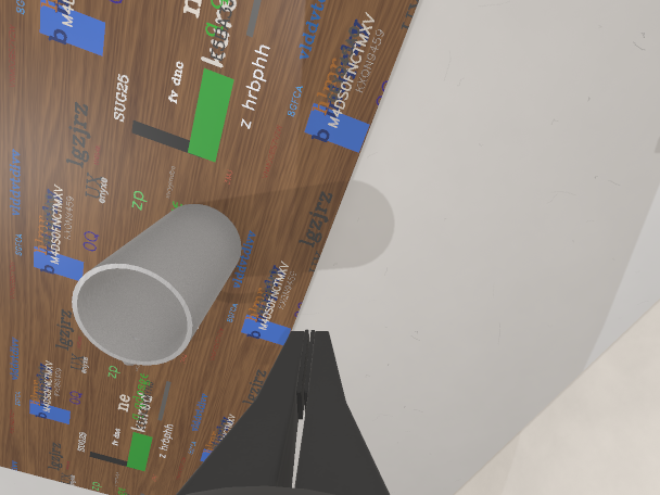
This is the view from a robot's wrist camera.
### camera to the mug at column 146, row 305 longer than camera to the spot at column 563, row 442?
No.

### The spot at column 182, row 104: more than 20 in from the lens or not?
No.

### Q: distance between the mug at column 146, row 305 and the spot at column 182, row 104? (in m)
Looks like 0.153 m.

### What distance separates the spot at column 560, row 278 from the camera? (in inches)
About 13.0 in.

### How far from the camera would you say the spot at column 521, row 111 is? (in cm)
The camera is 27.8 cm from the spot at column 521, row 111.

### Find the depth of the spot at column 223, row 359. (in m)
0.379 m, roughly.

